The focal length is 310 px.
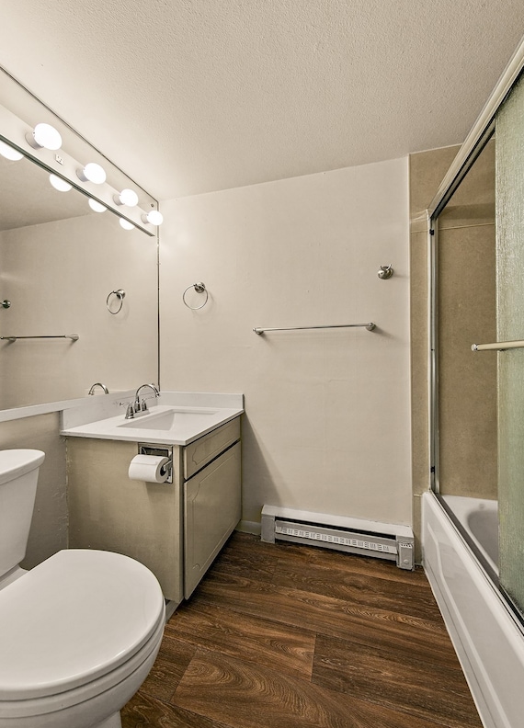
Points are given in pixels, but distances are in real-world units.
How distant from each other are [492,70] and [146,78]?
51.1 inches

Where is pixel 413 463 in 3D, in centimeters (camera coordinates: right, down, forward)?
(80, 52, 163)

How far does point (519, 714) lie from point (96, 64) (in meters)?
2.27

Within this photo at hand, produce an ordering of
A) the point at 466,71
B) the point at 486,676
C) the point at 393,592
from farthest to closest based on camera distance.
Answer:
the point at 393,592 > the point at 466,71 > the point at 486,676

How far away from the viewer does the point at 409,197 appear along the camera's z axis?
63.6 inches

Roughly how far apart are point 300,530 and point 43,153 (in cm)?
219

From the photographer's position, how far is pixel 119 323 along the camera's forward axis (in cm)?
176

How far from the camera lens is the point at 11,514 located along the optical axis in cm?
99

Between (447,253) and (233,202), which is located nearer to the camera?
(447,253)

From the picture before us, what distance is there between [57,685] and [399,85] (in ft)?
6.73

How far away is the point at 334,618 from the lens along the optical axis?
1.28 meters

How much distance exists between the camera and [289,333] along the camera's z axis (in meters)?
1.82

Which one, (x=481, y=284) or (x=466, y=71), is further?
(x=481, y=284)

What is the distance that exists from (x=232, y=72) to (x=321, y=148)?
0.59 m

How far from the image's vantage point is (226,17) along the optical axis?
963 mm

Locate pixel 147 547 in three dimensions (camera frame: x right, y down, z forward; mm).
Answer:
(-478, 766, 1313)

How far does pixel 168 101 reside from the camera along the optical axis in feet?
4.16

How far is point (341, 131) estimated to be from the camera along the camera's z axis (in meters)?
1.45

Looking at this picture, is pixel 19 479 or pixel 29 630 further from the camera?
pixel 19 479

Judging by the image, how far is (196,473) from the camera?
53.9 inches

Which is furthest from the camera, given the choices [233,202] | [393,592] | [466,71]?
[233,202]

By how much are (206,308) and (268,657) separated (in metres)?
1.68

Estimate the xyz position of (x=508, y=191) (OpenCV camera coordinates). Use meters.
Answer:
(0.72, -0.50, 0.89)
